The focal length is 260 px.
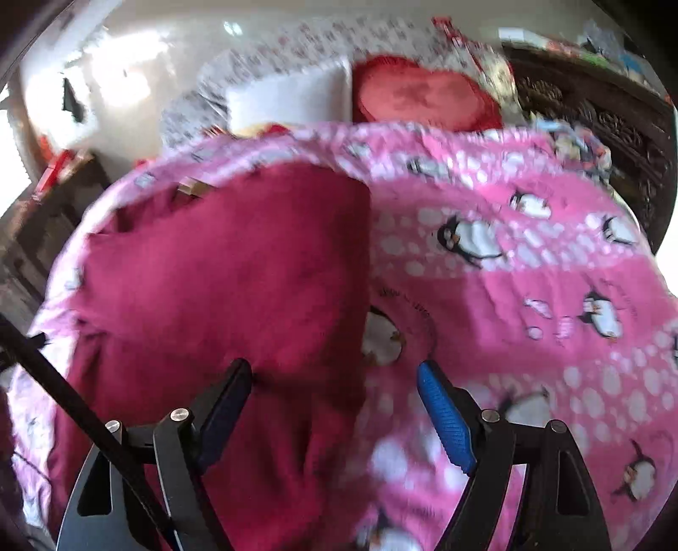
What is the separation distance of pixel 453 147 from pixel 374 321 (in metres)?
0.275

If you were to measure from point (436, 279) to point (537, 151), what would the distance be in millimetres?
419

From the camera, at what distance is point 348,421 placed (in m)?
0.118

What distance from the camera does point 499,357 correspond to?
13.0cm

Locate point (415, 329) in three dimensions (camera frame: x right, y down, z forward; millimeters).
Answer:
(49, 23, 152)

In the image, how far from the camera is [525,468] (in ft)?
0.290

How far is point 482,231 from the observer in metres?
0.180

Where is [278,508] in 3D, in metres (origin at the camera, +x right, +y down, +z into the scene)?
(-0.028, 0.110, 0.096)

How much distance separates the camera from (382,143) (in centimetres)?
30.7

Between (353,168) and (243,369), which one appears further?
(353,168)

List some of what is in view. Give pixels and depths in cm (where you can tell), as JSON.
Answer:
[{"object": "garment", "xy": [220, 276]}, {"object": "small tag", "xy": [190, 187], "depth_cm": 23.1}, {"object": "blanket", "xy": [529, 276], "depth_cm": 15.1}, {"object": "carved dark headboard", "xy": [593, 118]}]

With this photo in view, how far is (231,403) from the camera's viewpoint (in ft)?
0.281

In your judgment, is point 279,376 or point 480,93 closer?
point 279,376

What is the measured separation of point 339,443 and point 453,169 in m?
0.301

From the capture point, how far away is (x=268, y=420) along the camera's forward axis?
0.397ft

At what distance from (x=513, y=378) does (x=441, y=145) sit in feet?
0.988

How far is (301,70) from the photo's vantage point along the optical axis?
1.860 feet

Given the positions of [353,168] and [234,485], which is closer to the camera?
[234,485]
